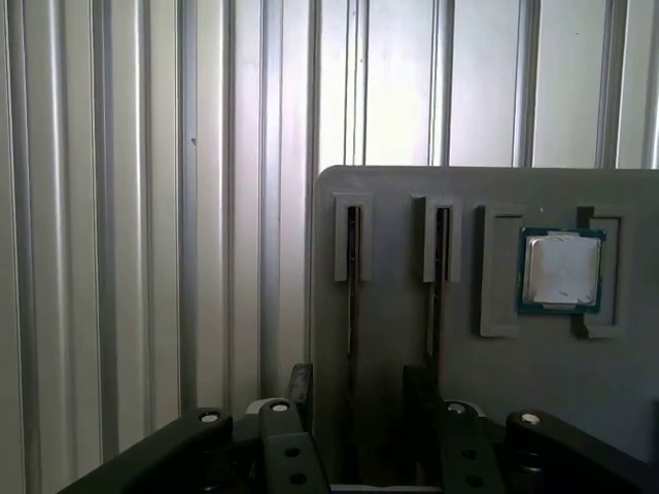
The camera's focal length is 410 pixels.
In the actual world, the grey holder tray seen at <577, 402> is how far from the square processor chip seen at <561, 270> (millimetres)? About 68mm.
The grey holder tray seen at <577, 402> is how far from the camera (millimetres)? About 190mm.
Depth to the ram seen at <352, 268>, please. Use millimetres. About 180mm.
depth of the point at <574, 27>
Use millimetres. About 185mm.
is the square processor chip seen at <561, 270> nearer to camera compared to the point at <303, 385> No.
How far away from the viewer does the point at <185, 248> sit (millimetres)? About 196mm.
How much distance lies between the point at <574, 27> and the ram seen at <352, 268>, point to point (millimetres)? About 151mm.
Camera-to-point at <184, 128> range (millimetres)? About 193mm.
